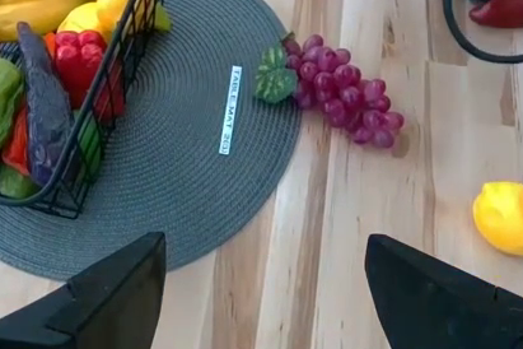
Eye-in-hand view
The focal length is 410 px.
Would a small rightward step of the gripper, as seen by the wrist camera, shrink its side-to-side gap to the lemon?
Answer:
yes
If you were aiming the camera, would you swing it left or right to put the lemon dead centre?
Answer:
right
If an object sitting exactly at the photo's centre swapped places with the basket at <60, 204>, which way would the basket at <60, 204> move, right or left?
Answer:
right
